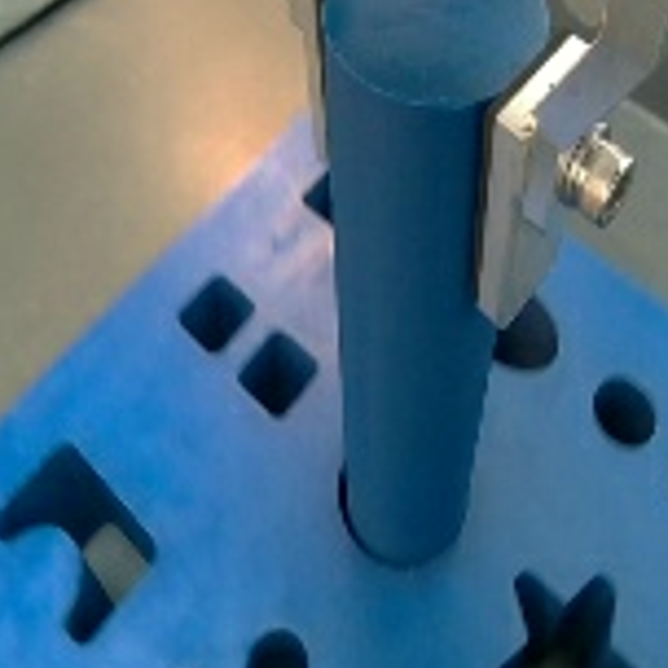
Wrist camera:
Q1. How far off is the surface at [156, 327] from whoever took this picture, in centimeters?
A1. 26.2cm

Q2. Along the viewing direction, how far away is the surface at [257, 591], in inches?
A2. 8.4in

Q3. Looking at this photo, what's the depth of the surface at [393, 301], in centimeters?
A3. 13.4cm

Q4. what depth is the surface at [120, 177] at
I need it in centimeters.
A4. 36.7cm

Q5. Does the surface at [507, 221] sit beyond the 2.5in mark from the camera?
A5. yes

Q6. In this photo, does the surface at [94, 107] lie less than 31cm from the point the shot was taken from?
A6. no

